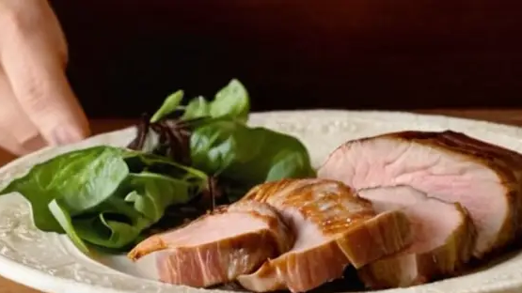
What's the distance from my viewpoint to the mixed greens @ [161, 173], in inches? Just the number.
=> 25.1
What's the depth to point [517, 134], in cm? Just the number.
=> 69.8
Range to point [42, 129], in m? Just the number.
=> 0.706
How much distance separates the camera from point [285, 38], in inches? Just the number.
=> 34.8
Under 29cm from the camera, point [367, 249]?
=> No
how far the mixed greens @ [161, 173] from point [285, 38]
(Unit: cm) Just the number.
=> 26.4
